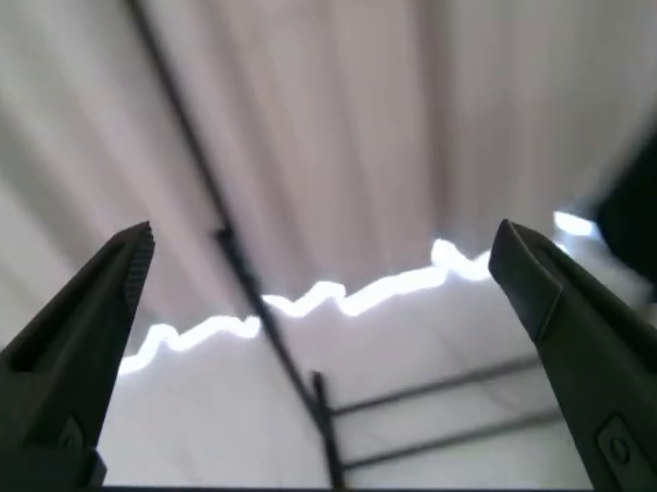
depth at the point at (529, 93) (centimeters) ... 117.2
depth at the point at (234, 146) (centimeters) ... 110.3
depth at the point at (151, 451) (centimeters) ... 113.6
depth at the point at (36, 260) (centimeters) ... 118.1
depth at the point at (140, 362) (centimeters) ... 133.4
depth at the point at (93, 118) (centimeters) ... 97.3
